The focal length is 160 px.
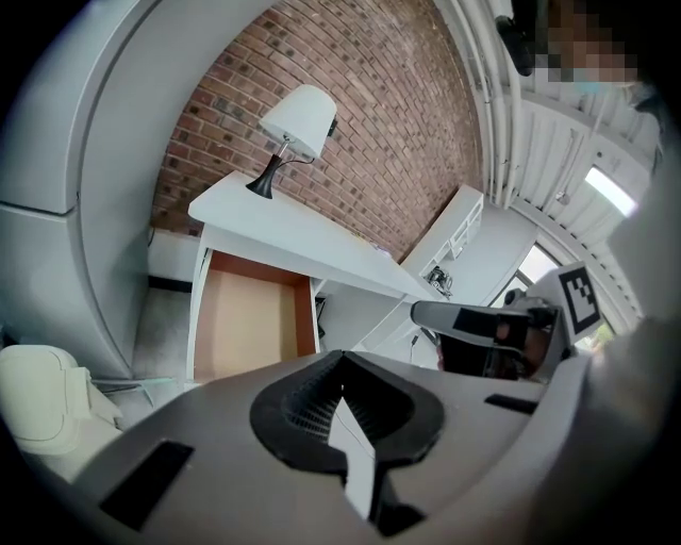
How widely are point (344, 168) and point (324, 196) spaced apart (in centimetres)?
20.4

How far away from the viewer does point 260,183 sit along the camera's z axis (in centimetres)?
44.4

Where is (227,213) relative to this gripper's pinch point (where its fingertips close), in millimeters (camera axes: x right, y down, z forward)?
(-206, -155, 128)

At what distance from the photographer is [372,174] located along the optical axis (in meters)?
0.955

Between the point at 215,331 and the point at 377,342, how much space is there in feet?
3.688

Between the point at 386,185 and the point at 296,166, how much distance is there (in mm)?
680

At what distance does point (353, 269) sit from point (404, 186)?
112.8cm

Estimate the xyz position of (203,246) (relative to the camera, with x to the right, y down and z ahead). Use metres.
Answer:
(-0.269, -0.050, 0.259)

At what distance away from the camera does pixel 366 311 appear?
0.948 m

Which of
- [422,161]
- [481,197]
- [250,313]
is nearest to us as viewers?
[250,313]

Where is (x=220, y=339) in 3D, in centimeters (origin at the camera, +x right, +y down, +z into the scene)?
(-29.0, 16.5, 32.0)

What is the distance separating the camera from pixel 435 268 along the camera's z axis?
1.850 meters

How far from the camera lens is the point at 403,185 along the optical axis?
45.25 inches

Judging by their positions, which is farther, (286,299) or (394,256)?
(394,256)

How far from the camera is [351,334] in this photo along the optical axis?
3.249ft

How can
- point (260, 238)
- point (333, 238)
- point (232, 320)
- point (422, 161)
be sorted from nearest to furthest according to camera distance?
point (260, 238) → point (232, 320) → point (333, 238) → point (422, 161)

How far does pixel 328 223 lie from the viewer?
80.6 centimetres

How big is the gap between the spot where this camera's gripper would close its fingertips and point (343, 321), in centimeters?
100.2

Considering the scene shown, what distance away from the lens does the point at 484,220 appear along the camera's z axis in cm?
211.1

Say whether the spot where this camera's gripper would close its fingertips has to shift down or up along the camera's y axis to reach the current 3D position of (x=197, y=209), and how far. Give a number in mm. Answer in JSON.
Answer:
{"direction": "up", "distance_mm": 148}

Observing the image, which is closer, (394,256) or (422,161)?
(422,161)

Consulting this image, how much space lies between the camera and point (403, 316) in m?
1.059

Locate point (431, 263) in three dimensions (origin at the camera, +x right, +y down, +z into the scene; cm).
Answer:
(105.3, -9.3, 170.0)

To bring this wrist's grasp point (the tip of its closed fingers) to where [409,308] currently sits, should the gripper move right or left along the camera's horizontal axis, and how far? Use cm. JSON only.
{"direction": "right", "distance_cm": 46.6}

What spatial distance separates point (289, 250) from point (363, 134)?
0.901m

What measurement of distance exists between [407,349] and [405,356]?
144mm
